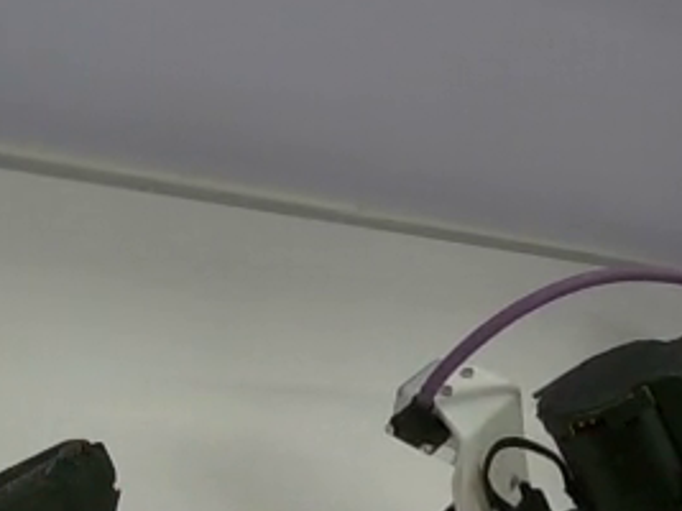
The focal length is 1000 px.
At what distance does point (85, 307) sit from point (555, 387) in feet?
1.12

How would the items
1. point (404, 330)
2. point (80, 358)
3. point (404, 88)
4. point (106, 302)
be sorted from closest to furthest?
point (80, 358) → point (106, 302) → point (404, 330) → point (404, 88)

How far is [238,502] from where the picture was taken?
21.75 inches

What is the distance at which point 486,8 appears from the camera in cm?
76.0

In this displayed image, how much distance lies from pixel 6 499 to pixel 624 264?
876mm

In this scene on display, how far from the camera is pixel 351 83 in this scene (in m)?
0.78

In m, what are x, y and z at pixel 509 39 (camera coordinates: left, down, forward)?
(-0.132, -0.166, 0.780)

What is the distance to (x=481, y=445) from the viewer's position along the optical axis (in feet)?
1.36

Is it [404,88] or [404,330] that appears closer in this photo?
[404,330]

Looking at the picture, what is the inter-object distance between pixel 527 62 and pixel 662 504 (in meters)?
0.51

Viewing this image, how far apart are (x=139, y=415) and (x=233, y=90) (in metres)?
0.28

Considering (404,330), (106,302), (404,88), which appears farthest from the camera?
(404,88)

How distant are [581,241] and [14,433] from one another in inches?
22.55

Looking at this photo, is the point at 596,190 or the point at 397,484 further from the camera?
the point at 596,190

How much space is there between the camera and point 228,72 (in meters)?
0.75

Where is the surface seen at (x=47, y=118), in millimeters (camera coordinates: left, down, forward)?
(206, -95, 743)

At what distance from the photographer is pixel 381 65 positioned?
0.77 meters

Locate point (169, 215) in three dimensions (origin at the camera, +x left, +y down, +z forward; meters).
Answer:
(0.120, -0.026, 0.732)

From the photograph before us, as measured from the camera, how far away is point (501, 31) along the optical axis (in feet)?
2.54

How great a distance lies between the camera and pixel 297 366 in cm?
65.7

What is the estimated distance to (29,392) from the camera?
56.3 cm

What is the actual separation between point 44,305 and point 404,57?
326 millimetres

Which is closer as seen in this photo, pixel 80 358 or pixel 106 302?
pixel 80 358
